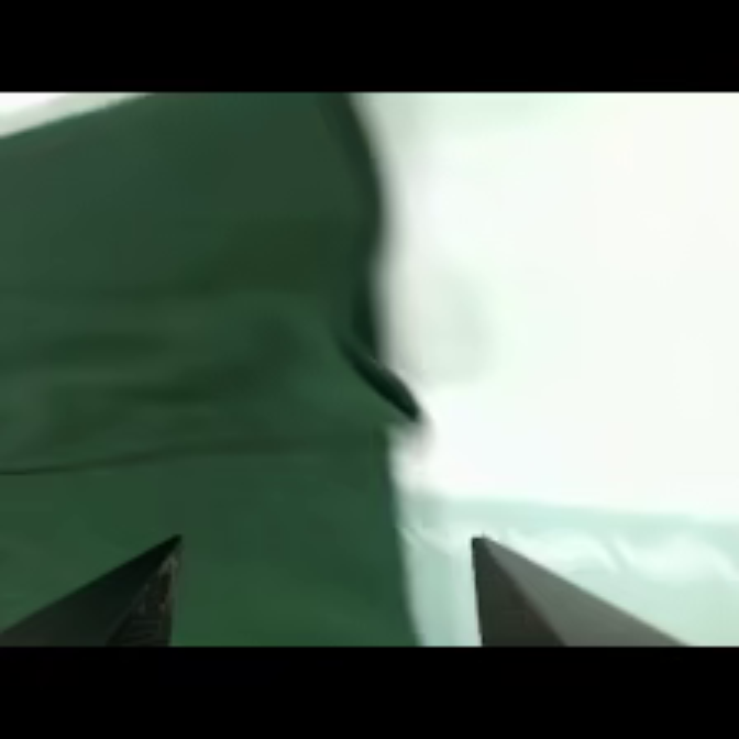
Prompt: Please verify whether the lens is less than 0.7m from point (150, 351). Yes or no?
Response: yes

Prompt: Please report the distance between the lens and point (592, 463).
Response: 0.251m, roughly.

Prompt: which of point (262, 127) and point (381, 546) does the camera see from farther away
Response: Point (381, 546) lies farther out.

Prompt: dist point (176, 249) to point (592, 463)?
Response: Around 0.174m, point to point.

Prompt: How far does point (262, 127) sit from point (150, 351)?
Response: I'd say 0.105m.

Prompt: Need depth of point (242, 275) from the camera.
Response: 0.288m from the camera.

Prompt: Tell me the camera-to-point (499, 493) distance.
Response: Its depth is about 0.272m.

